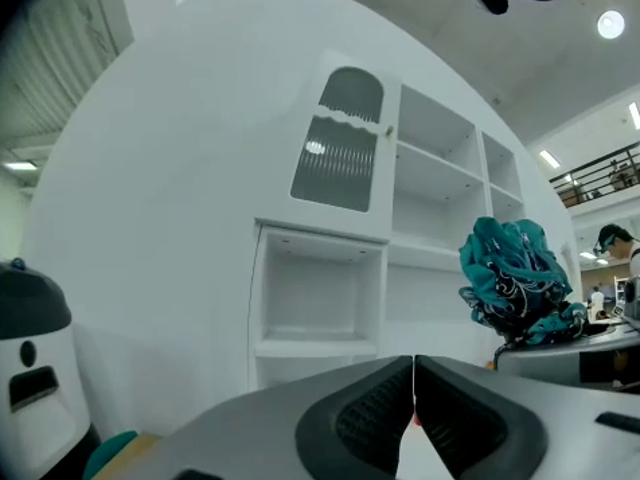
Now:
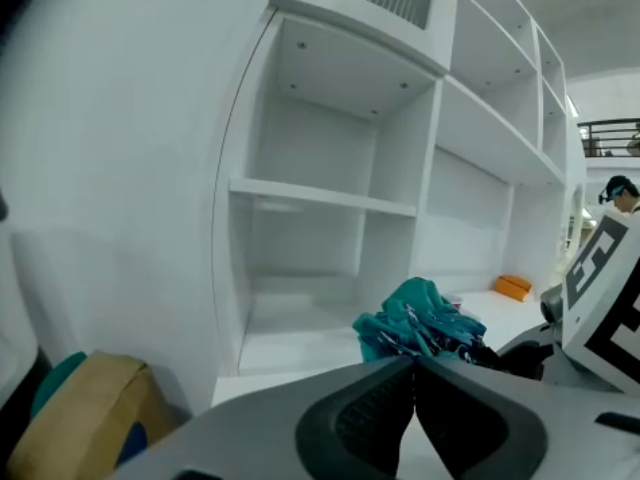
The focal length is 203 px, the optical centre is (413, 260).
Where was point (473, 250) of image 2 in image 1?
[459, 343]
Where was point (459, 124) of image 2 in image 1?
[416, 257]
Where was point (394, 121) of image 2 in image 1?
[364, 269]
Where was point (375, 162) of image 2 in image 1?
[357, 296]
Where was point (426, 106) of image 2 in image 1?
[378, 269]
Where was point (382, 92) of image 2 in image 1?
[350, 254]
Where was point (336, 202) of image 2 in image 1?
[320, 356]
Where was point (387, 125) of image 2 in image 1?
[361, 269]
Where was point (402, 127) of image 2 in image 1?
[368, 277]
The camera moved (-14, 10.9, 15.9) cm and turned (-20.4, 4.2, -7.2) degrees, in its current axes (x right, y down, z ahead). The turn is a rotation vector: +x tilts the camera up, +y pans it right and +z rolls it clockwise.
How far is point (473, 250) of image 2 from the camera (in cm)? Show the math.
In image 1: (459, 343)
Lens distortion: small
Corrected for the turn = (459, 343) rotated by (20.4, -4.2, 7.2) degrees = (435, 270)
Parallax in x = 435 - 473 = -38 px
Pixels from centre = 435 - 413 = 22 px
Depth = (focal length * move right - pixels from centre * move ahead) / parallax = (203 * (-14) - 22 * 15.9) / (-38) = (-2842 - 349.8) / (-38) = -3191.8 / (-38) = 84.0 cm
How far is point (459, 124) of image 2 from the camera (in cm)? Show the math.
In image 1: (416, 257)
Lens distortion: too large to triangulate
Depth: about 46.0 cm
